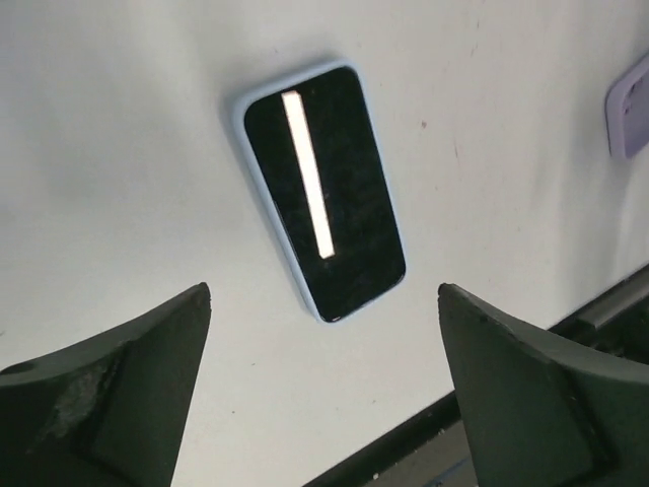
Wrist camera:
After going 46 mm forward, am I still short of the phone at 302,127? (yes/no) yes
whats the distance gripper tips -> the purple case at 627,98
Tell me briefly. Close to 359 mm.
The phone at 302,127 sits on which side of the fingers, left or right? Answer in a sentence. That's left.
